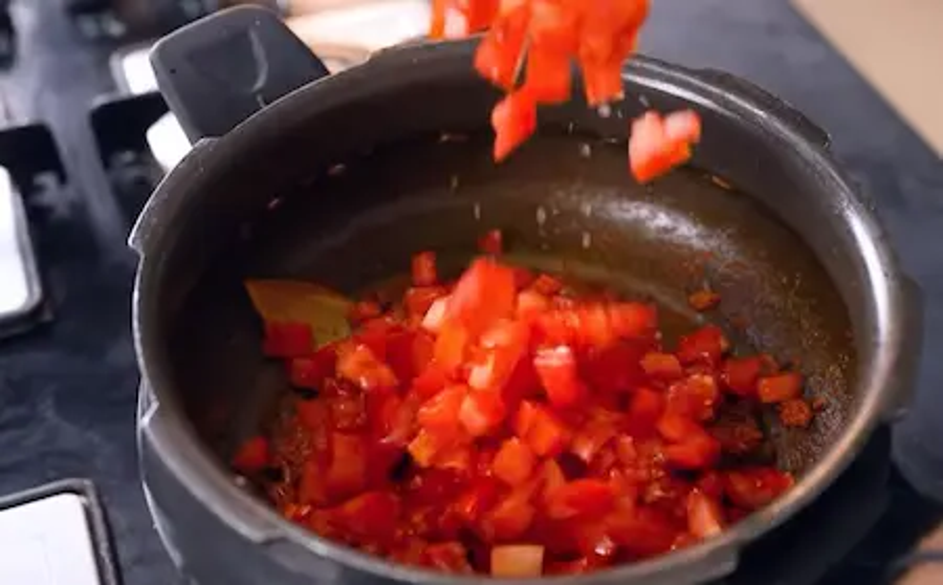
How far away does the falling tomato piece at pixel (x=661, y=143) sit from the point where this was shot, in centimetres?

52.2

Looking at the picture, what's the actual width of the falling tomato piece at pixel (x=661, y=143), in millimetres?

15

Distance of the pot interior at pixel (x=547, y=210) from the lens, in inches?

22.5

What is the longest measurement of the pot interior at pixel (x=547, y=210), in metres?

0.175

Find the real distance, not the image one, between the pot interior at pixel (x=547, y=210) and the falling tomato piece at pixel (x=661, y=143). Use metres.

0.057

